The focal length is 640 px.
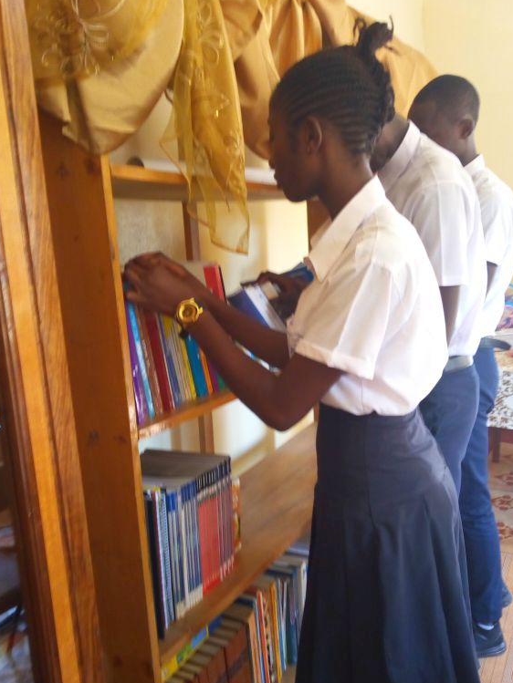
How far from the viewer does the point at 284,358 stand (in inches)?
46.6

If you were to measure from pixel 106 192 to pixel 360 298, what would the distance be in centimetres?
39

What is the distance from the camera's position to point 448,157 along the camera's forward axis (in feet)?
4.85

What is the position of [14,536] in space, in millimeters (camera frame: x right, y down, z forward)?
(-287, 232, 753)

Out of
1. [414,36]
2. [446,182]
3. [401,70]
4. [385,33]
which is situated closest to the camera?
[385,33]

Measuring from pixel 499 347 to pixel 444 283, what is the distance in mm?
1558

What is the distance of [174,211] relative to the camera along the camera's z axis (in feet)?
5.18

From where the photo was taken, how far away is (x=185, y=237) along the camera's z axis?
1599 millimetres

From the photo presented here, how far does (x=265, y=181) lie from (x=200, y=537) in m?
0.75

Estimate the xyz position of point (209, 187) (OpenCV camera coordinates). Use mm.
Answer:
(-78, -256, 1080)

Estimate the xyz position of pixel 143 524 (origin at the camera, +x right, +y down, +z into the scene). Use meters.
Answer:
(-0.18, 0.29, 1.01)

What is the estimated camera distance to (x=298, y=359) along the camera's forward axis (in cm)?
97

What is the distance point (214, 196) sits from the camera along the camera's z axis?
3.59 ft

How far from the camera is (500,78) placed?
11.8 ft

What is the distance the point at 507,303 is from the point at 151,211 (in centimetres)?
221

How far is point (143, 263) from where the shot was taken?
1022 millimetres

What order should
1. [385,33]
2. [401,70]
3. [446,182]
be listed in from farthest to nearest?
1. [401,70]
2. [446,182]
3. [385,33]

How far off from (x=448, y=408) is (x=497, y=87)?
270 centimetres

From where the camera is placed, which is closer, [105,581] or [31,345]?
[31,345]

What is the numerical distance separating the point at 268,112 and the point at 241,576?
90 centimetres

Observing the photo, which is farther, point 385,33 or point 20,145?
point 385,33

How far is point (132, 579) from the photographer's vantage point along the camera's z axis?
101 centimetres
